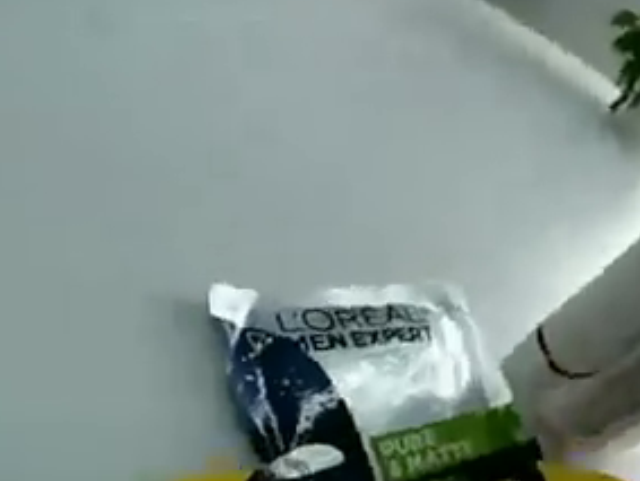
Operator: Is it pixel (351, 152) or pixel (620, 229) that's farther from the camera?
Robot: pixel (620, 229)
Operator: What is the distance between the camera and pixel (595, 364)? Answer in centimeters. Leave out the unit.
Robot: 15.3
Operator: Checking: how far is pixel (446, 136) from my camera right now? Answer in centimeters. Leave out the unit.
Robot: 34.7
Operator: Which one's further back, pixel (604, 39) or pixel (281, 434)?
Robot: pixel (604, 39)
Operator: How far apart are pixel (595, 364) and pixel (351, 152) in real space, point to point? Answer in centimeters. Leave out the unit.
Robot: 17.7
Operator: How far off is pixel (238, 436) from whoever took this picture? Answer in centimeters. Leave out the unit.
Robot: 13.6
